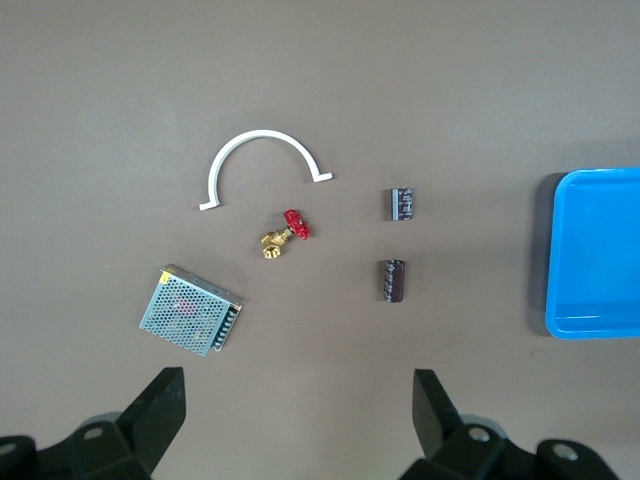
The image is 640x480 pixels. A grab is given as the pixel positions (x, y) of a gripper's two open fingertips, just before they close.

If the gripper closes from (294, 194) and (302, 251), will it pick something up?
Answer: Yes

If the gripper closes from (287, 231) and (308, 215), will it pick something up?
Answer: Yes

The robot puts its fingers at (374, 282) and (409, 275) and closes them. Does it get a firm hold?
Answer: Yes

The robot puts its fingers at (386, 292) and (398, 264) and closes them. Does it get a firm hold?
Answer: No

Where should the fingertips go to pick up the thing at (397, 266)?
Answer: [[377, 278], [407, 278]]

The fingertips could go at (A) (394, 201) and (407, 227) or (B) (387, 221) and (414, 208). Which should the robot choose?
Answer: B

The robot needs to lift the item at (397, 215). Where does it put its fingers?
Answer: [[383, 203], [414, 202]]

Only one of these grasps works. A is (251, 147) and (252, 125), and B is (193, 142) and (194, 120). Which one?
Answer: A

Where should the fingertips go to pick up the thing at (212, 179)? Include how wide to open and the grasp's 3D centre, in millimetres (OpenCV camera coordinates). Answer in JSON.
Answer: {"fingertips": [[250, 125], [255, 146]], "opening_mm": 30, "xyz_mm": [-103, -158, 568]}

